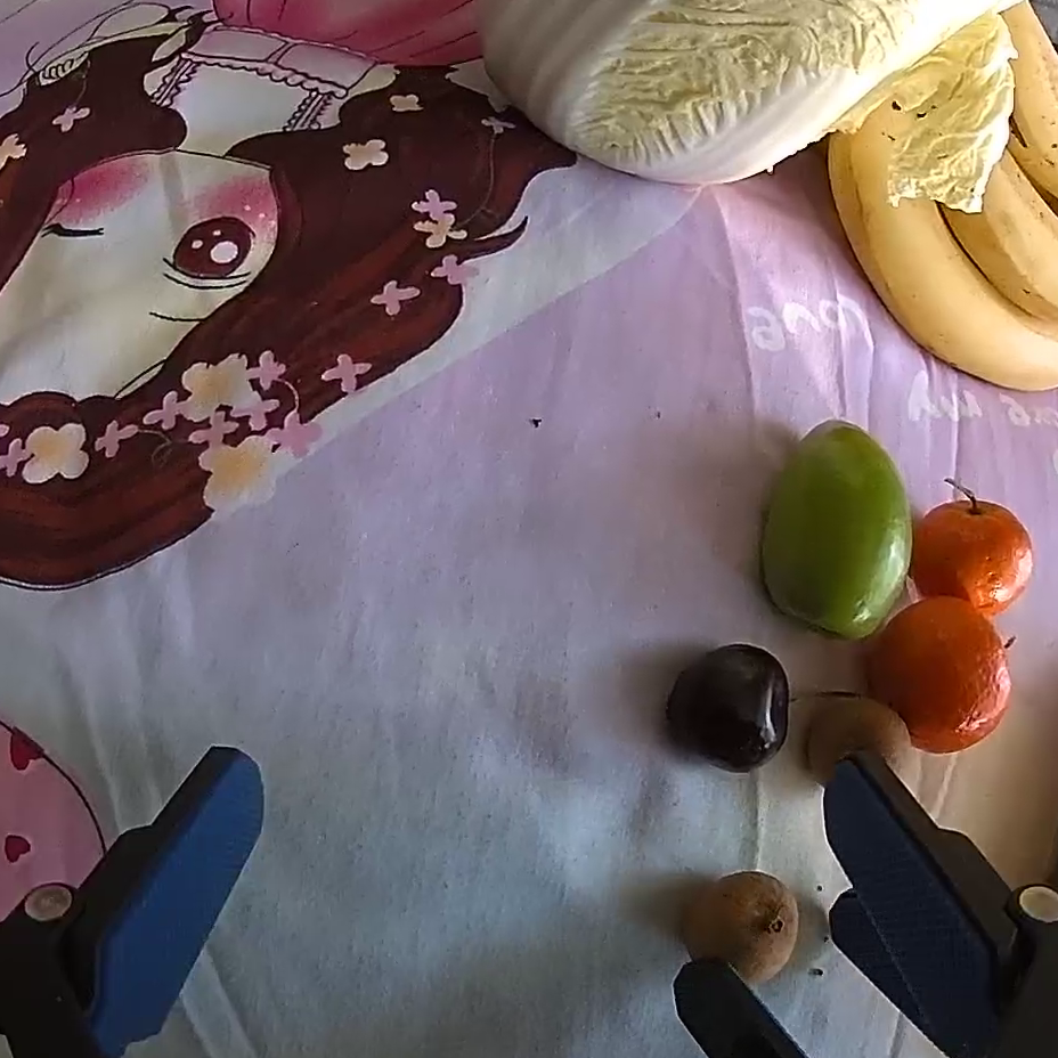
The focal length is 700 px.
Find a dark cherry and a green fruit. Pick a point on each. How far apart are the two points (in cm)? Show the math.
Dark cherry: at (730, 707), depth ≈ 13.9 cm
Green fruit: at (835, 530), depth ≈ 14.4 cm
Offset in the image plane ≈ 4.5 cm
Depth offset = 14.4 − 13.9 = 0.5 cm
Total distance = √(offset in the image plane² + depth offset²) = √(4.5² + 0.5²) = 4.5 cm
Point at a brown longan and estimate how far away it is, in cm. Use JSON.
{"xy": [741, 924], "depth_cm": 12.5}
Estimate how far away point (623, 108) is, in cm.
15.3
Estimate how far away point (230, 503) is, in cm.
13.5
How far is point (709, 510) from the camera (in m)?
0.164
